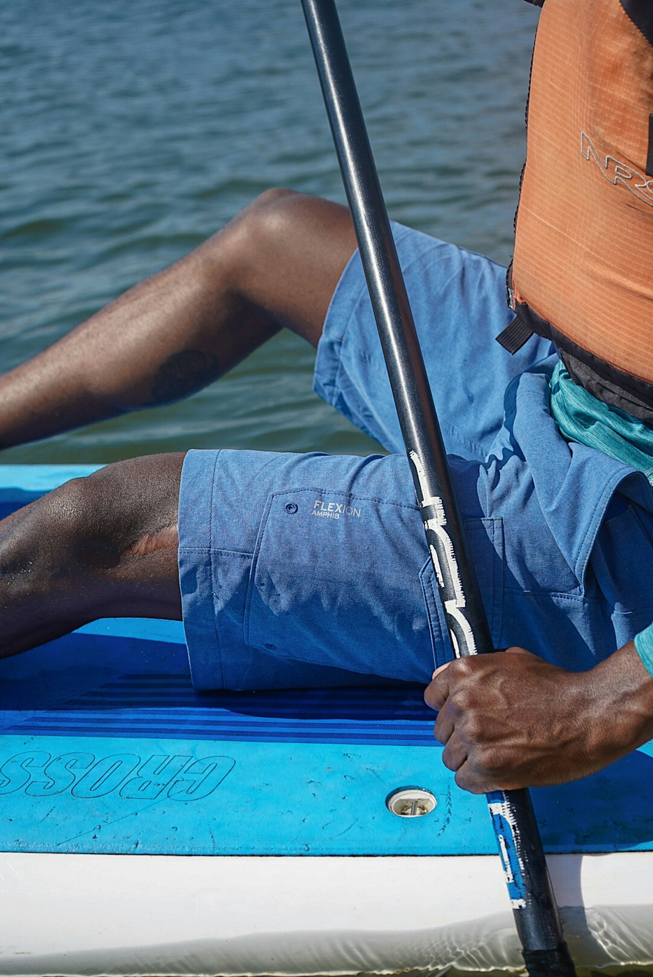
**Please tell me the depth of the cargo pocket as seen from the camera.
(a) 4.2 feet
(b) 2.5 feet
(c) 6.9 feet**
a

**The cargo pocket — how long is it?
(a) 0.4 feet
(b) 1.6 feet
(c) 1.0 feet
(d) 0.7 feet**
d

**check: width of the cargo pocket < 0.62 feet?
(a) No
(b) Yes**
b

